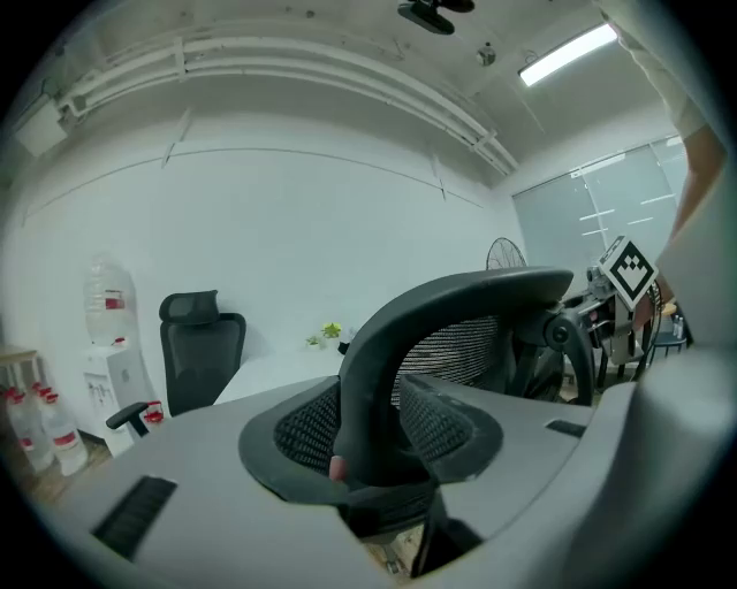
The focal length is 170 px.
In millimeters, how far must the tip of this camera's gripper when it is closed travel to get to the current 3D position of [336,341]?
955

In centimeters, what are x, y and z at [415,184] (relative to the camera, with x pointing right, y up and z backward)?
(46.8, 111.9, -162.1)

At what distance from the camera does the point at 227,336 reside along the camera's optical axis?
751 mm

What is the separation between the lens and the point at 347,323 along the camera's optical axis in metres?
1.143

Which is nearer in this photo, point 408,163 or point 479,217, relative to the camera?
point 408,163

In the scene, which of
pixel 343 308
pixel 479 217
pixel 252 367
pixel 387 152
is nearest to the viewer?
pixel 252 367

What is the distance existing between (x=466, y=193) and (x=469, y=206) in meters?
0.226

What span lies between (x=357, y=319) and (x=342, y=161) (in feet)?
4.323

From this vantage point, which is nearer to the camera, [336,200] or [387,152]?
[336,200]

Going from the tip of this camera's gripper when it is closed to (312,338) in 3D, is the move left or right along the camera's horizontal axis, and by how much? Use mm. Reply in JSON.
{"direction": "left", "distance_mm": 352}

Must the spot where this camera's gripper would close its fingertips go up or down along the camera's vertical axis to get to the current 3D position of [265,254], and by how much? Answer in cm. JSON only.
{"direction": "up", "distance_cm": 28.3}

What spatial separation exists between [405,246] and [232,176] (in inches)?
56.57

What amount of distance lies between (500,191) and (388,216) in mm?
2538

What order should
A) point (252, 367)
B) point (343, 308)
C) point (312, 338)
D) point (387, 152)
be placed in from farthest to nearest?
point (387, 152) → point (343, 308) → point (312, 338) → point (252, 367)

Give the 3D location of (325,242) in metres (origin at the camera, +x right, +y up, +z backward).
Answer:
(-0.304, 0.340, -1.143)

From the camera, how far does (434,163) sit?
1.868m

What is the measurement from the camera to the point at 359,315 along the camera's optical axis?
1.188 m

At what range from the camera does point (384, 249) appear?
4.402ft

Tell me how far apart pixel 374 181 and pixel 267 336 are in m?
1.481

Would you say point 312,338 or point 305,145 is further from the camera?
point 305,145

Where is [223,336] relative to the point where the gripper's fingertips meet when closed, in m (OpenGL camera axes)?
(-0.770, -0.179, -0.634)

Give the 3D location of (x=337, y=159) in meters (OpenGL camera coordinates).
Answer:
(-0.273, 1.134, -1.268)

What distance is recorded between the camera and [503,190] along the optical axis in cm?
229.4

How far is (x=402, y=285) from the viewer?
1.374 m

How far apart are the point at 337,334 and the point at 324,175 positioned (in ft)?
3.905

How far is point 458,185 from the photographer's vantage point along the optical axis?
2.022m

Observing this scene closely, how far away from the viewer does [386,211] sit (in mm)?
1403
